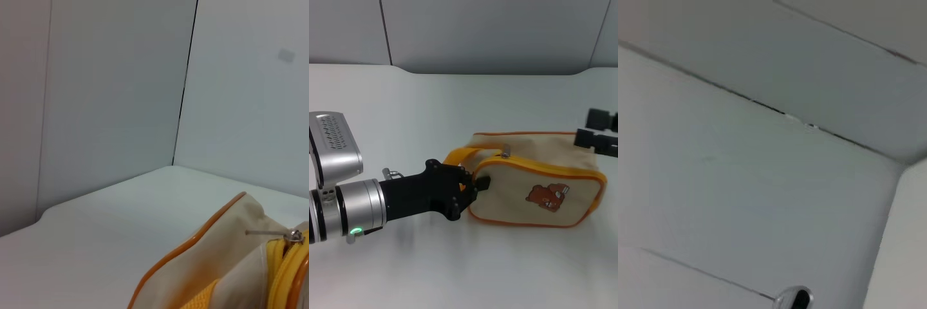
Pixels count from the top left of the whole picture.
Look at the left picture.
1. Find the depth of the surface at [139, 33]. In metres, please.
0.662 metres
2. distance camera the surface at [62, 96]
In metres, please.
0.537 metres
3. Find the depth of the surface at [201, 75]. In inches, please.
33.2 inches
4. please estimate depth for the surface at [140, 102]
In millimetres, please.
718 millimetres
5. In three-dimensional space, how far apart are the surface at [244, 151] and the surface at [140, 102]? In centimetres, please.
25.9 centimetres
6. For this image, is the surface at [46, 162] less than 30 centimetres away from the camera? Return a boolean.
false
